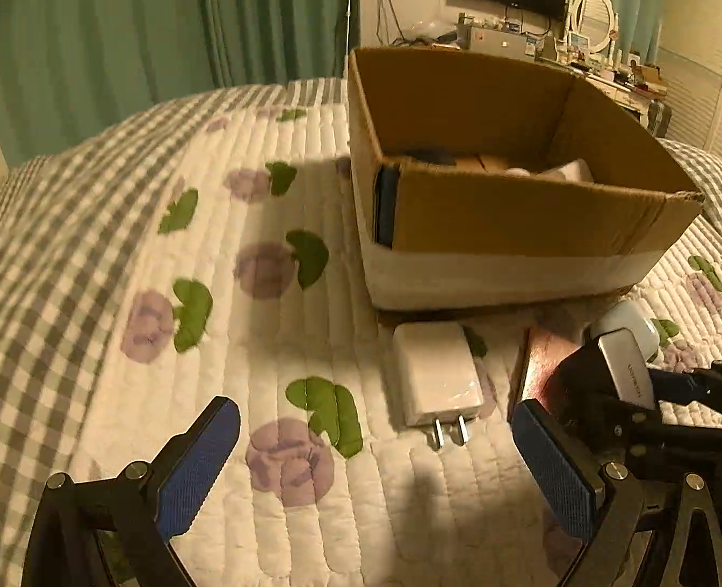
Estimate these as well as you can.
Q1. Between the white plug adapter at (437, 374) and pixel (572, 58), how far is it?
A: 220 centimetres
B: 137 centimetres
C: 85 centimetres
D: 53 centimetres
A1. A

Q2. Estimate how far from the lens pixel (572, 58) is.
A: 129 centimetres
B: 67 centimetres
A2. A

Q3. Please identify which of the white plug adapter at (437, 374) and pixel (404, 111) is nearest the camera.
A: the white plug adapter at (437, 374)
B: pixel (404, 111)
A3. A

Q4. Please report the distance between the lens and pixel (366, 536).
A: 11 centimetres
B: 6 centimetres
A4. A

Q5. In this image, which is closer: pixel (113, 210) or pixel (459, 422)?
A: pixel (459, 422)
B: pixel (113, 210)
A5. A

Q6. Compared to pixel (547, 185), how much farther from the lens is pixel (396, 151)?
A: 37 centimetres
B: 9 centimetres
C: 18 centimetres
A6. C

Q7. What's the spatial distance between pixel (366, 536) and pixel (404, 111)?
A: 7 centimetres
B: 18 centimetres
C: 11 centimetres
D: 30 centimetres
A7. D

